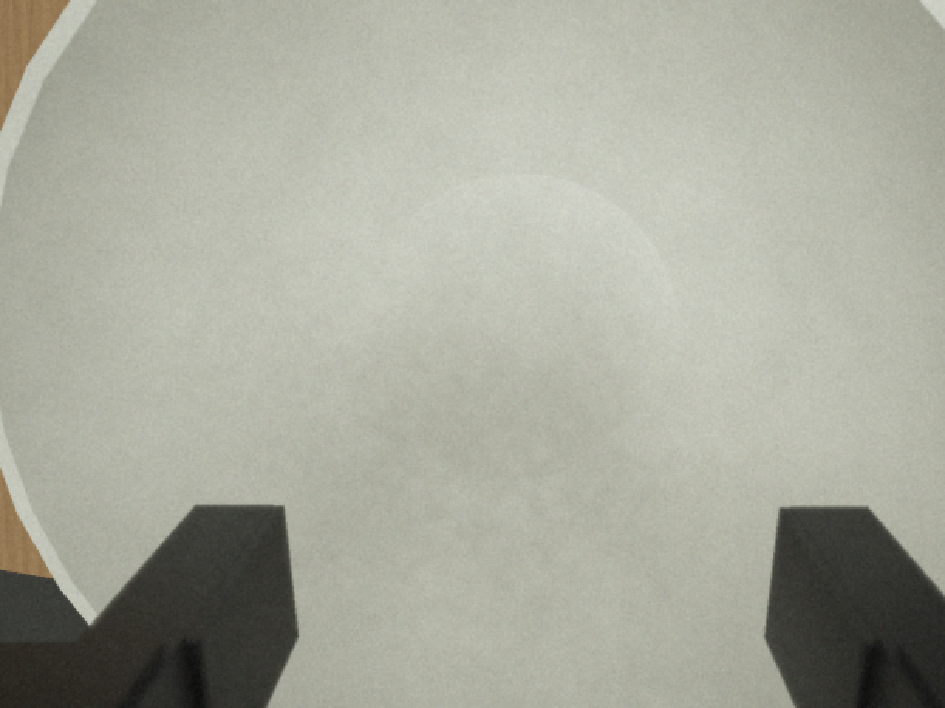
Robot, is the bowl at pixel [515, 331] under 5 cm from your finger tips? Yes or no?
=> no
How far in front of the end effector tip, along its axis, is the spot at pixel [559, 595]? Round it.
=> around 6 cm
To center the spot at pixel [559, 595] on the gripper's axis, what sideways and vertical motion is required? Round it.
=> 1 cm to the right, then 5 cm down
